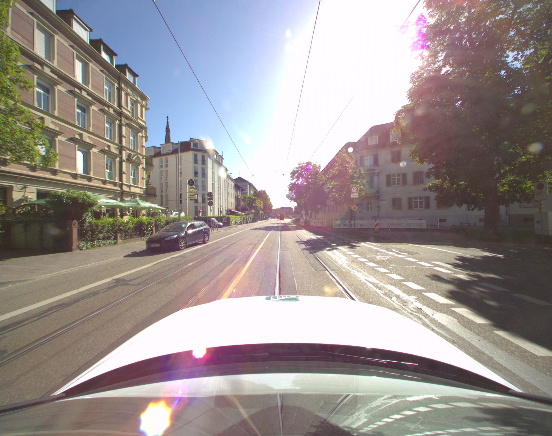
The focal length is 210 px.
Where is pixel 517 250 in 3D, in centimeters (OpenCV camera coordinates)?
(1001, 133, 849)

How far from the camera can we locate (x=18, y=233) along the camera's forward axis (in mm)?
9930

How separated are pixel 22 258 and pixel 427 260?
1517 centimetres

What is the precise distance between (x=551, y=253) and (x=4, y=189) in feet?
87.1

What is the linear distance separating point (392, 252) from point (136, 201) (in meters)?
20.2

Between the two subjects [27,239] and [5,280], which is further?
[27,239]

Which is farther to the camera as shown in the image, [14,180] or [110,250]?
[14,180]

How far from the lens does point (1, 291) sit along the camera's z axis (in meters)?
5.11

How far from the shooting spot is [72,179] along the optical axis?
16072 mm

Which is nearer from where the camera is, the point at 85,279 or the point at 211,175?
the point at 85,279

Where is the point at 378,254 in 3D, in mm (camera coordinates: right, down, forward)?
(4054, 1429, 8183)

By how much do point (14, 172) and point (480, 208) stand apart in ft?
92.9

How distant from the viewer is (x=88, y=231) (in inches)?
422

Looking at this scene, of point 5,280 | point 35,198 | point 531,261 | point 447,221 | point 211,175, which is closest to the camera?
point 5,280

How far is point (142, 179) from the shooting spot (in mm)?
23799

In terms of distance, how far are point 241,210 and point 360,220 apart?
164 feet

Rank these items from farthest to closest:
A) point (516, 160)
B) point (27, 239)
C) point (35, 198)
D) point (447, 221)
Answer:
point (447, 221), point (35, 198), point (516, 160), point (27, 239)

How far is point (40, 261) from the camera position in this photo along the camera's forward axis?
313 inches

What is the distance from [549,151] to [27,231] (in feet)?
84.6

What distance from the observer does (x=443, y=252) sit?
856 cm

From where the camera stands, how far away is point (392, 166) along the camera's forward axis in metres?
28.9

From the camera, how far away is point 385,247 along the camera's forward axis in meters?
10.1

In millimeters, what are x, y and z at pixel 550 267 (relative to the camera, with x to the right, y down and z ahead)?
(7807, 1402, 5810)
